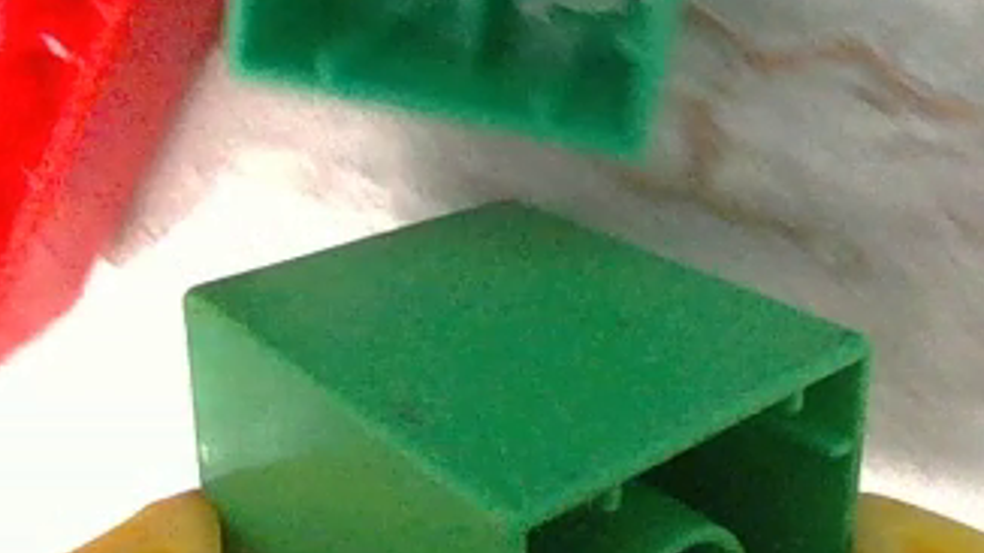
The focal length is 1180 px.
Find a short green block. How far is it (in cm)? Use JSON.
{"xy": [535, 469], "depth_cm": 6.5}
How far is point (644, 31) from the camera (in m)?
0.080
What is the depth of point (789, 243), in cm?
10.6
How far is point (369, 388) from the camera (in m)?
0.073
